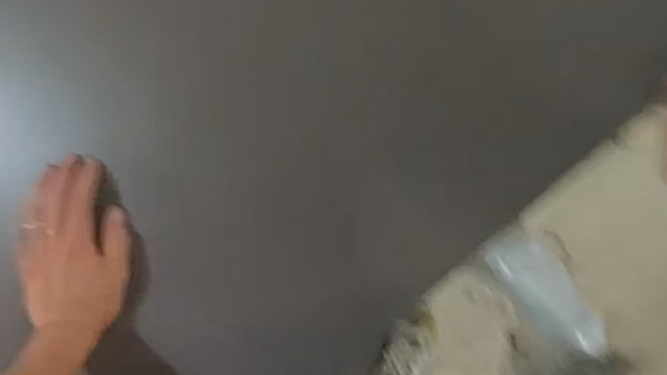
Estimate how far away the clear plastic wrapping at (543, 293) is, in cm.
64.7
